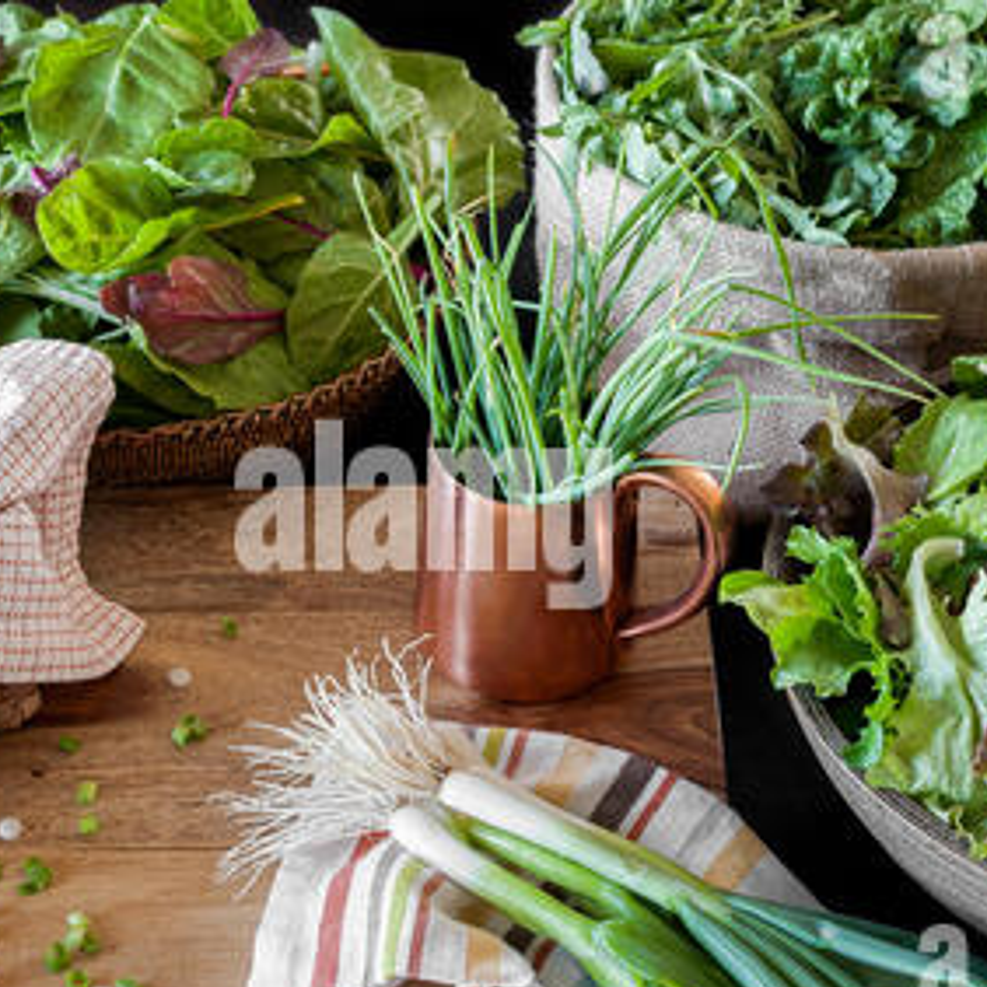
viewer distance to the shallow woven basket at (176, 439) (millimetres) = 1224
the copper mug width, estimated (millimetres) = 133
the leafy green bunch at (579, 341) depth (millimetres) = 1110
